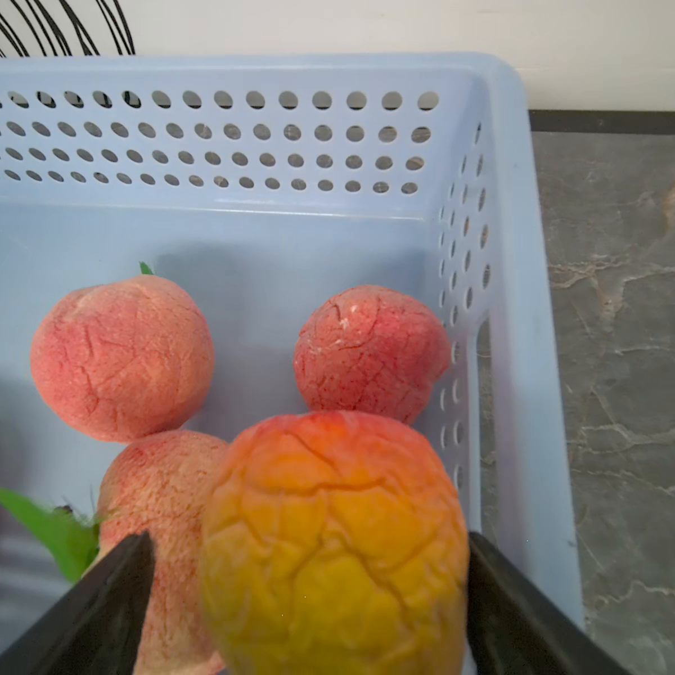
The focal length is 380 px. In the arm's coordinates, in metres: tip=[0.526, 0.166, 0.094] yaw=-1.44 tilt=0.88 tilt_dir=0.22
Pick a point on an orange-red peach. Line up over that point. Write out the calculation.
Orange-red peach: pixel (337, 543)
Spot straight below the gripper: (305, 550)
Gap right in the image ≈ 0.009 m
Gap up in the image ≈ 0.004 m
Image right, in the arm's axes = (cos(yaw), sin(yaw)) = (cos(-1.44), sin(-1.44)) = (0.130, -0.991)
Image up, in the arm's axes = (-sin(yaw), cos(yaw)) = (0.991, 0.130)
Move = gap right × image right + gap up × image up = 0.009 × (0.130, -0.991) + 0.004 × (0.991, 0.130) = (0.005, -0.008) m
Goal = tip + move = (0.526, 0.166) + (0.005, -0.008) = (0.531, 0.158) m
Distance to move = √(0.005² + (-0.008)²) = 0.009 m
Lined up before moving (within 0.02 m)? 0.009 < 0.02, so yes
